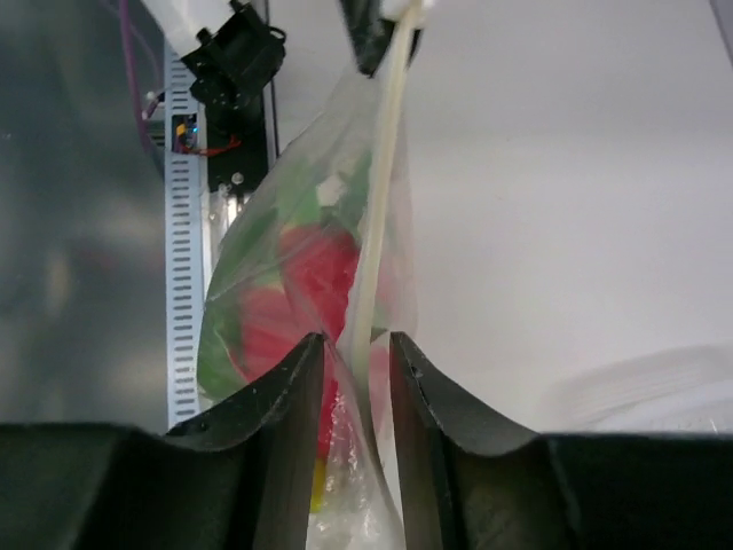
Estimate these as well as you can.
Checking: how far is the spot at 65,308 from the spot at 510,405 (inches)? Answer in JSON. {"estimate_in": 19.5}
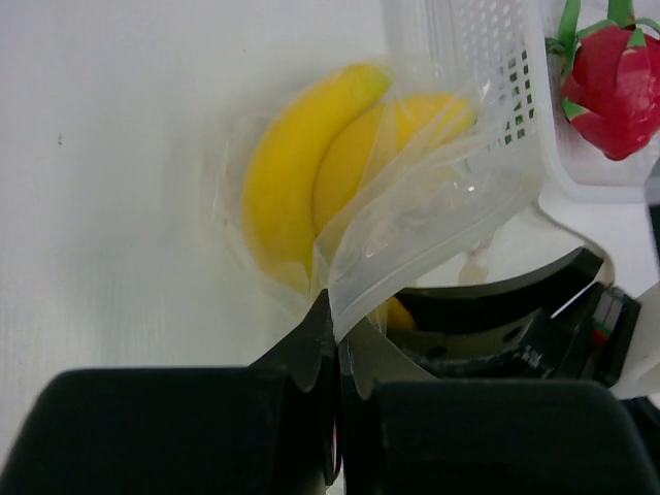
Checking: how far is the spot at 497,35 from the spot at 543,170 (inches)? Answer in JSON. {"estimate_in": 4.4}
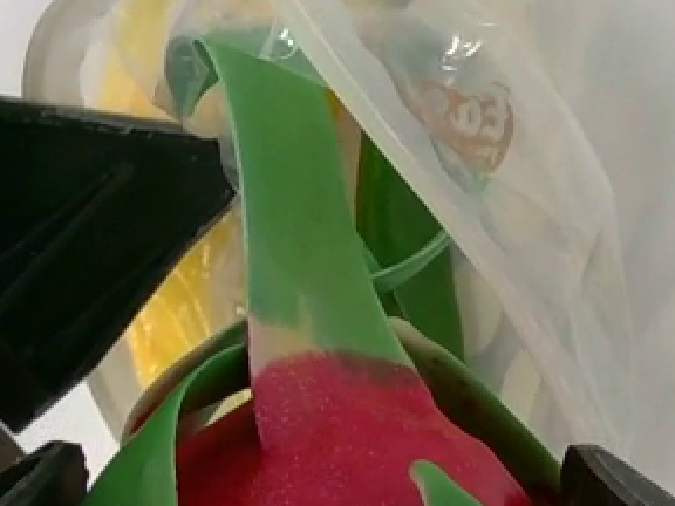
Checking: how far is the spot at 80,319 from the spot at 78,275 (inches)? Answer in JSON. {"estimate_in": 0.4}
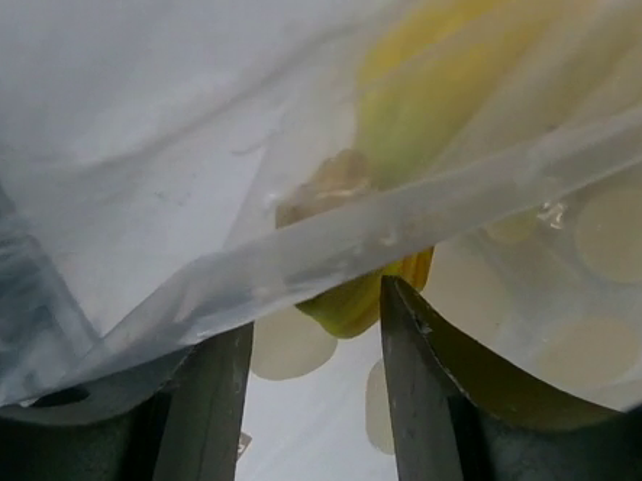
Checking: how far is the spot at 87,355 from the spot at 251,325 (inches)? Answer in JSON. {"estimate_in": 6.8}
